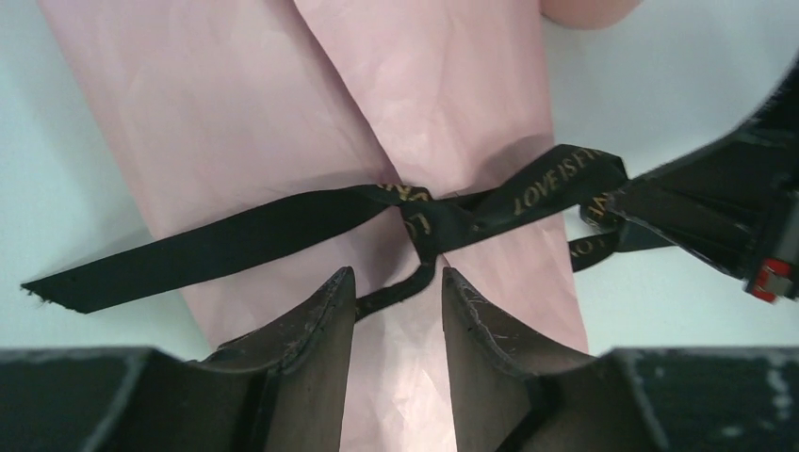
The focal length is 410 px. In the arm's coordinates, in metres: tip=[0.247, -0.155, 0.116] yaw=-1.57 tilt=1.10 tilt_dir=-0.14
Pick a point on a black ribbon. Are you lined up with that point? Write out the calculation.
Black ribbon: at (573, 173)
Spot straight below the gripper: (369, 284)
Gap right in the picture ~ 0.102 m
Gap up in the picture ~ 0.056 m
Picture right, in the arm's axes = (cos(yaw), sin(yaw)) = (cos(-1.57), sin(-1.57)) = (0.001, -1.000)
Picture up, in the arm's axes = (-sin(yaw), cos(yaw)) = (1.000, 0.001)
Move = gap right * picture right + gap up * picture up = 0.102 * (0.001, -1.000) + 0.056 * (1.000, 0.001) = (0.056, -0.102) m
New position = tip + move = (0.247, -0.155) + (0.056, -0.102) = (0.303, -0.257) m
Distance to move = sqrt(0.056**2 + (-0.102)**2) = 0.116 m
Lined up (within 0.02 m)? 0.116 >= 0.02, so no
